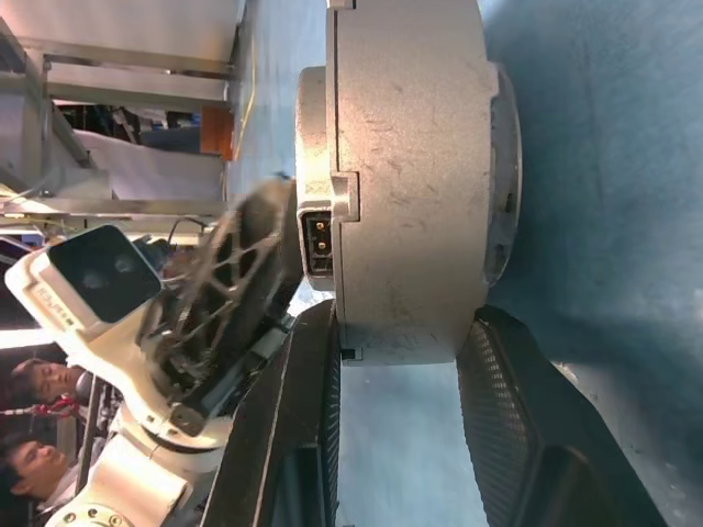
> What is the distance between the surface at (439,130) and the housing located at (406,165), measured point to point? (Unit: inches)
0.3
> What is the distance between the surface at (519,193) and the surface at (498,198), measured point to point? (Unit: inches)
0.2
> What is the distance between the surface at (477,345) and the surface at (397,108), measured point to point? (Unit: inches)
1.7
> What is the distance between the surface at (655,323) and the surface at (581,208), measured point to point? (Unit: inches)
1.1
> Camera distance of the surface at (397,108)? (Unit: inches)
2.9
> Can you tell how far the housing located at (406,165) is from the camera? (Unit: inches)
2.9
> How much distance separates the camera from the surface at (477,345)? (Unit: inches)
3.1
